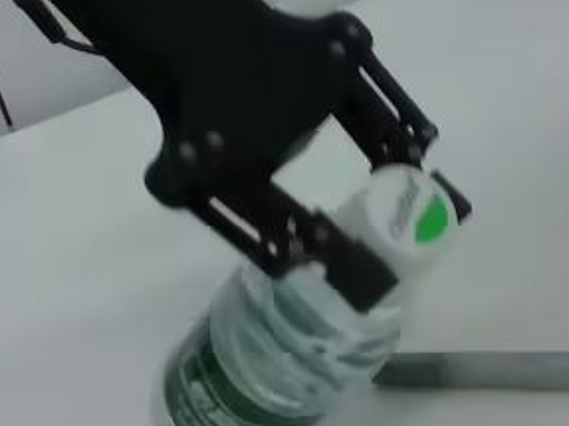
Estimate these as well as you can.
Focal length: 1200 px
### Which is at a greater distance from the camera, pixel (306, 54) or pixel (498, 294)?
pixel (498, 294)

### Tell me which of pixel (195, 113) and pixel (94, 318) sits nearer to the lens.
pixel (195, 113)

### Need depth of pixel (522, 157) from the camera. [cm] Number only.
67.0

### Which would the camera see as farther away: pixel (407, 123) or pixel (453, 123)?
pixel (453, 123)

